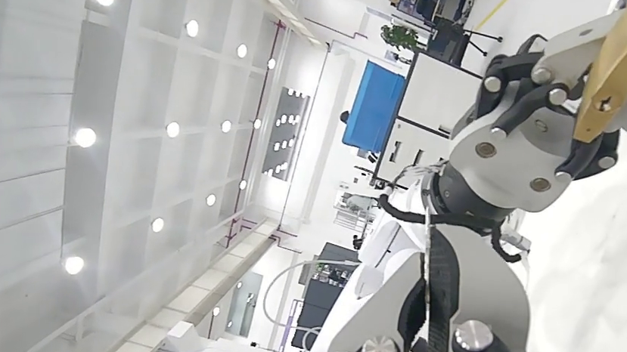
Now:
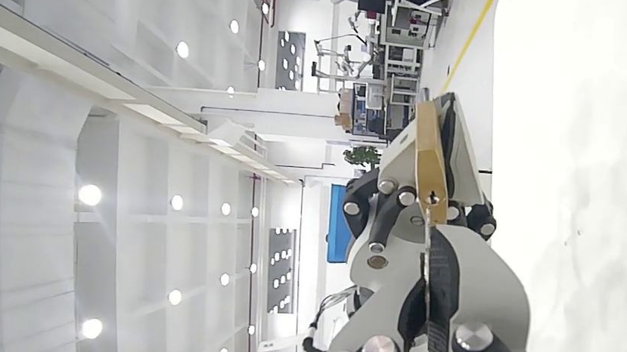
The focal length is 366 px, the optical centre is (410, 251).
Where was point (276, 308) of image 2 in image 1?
[271, 171]
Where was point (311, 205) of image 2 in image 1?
[332, 75]
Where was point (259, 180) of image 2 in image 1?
[284, 29]
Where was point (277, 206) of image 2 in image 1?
[296, 65]
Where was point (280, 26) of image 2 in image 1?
out of view
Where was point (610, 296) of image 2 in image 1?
out of view
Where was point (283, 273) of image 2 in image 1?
[286, 138]
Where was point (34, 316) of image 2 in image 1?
[28, 108]
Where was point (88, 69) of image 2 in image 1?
out of view
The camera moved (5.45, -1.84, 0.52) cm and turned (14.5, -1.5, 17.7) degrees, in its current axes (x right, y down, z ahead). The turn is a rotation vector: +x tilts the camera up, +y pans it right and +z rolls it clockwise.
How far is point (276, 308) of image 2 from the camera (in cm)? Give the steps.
In image 1: (271, 171)
Lens distortion: small
With the camera's turn undone = (271, 171) rotated by (-14.5, 1.5, -17.7) degrees = (280, 307)
Parallax in x = 280 − 276 = 4 px, too small to triangulate
Depth by eye ≈ 594.8 cm
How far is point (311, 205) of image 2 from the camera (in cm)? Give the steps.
In image 1: (332, 75)
Lens distortion: small
With the camera's turn undone = (332, 75) rotated by (-14.5, 1.5, -17.7) degrees = (315, 205)
Parallax in x = 315 − 311 = 4 px, too small to triangulate
Depth by eye ≈ 602.6 cm
